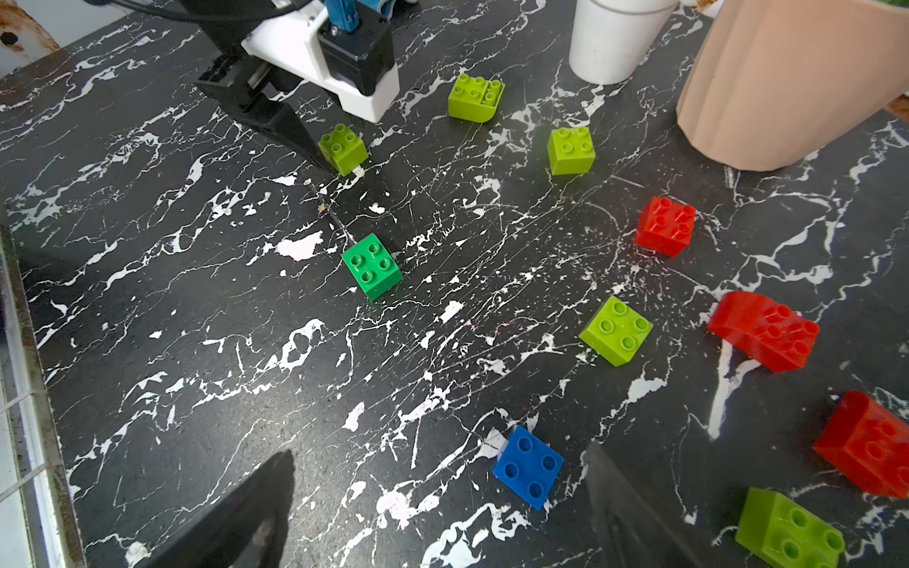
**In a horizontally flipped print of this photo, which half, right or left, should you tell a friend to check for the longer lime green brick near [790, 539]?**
Left.

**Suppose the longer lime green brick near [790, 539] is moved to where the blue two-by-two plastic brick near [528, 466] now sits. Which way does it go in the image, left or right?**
Left.

